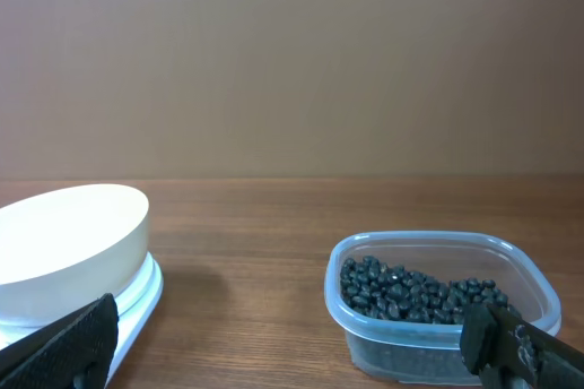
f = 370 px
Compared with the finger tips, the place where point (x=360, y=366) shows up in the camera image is lower.
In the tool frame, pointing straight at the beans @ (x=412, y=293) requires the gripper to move down.
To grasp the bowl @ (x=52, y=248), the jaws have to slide left.
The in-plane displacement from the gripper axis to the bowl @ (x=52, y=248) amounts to 25 cm to the left and 14 cm down.
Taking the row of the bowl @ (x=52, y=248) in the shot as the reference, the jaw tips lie below it.
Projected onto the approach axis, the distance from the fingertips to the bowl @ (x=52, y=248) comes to 24 cm.
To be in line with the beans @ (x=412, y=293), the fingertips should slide 9 cm to the right.
